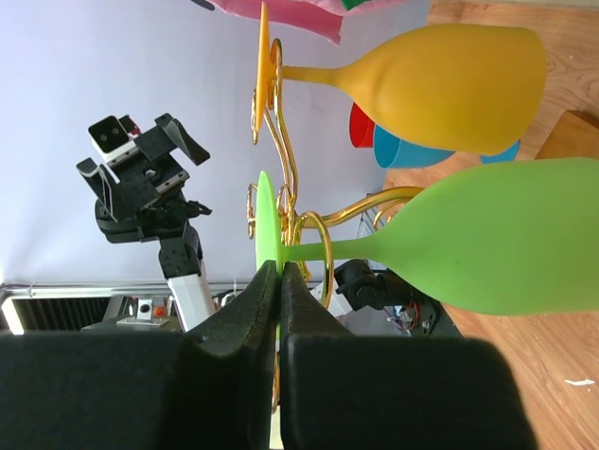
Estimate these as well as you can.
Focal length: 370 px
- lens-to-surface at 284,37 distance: 721 mm
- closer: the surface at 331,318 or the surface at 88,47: the surface at 331,318
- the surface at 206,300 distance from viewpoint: 628 mm
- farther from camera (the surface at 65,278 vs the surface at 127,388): the surface at 65,278
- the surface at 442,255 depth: 154 mm
